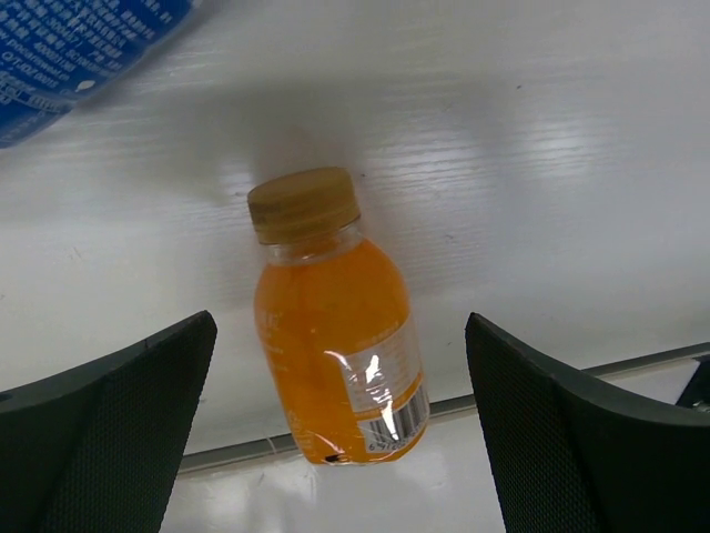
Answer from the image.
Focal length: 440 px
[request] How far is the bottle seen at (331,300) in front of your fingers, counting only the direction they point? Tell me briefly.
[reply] Estimated 0.8 cm.
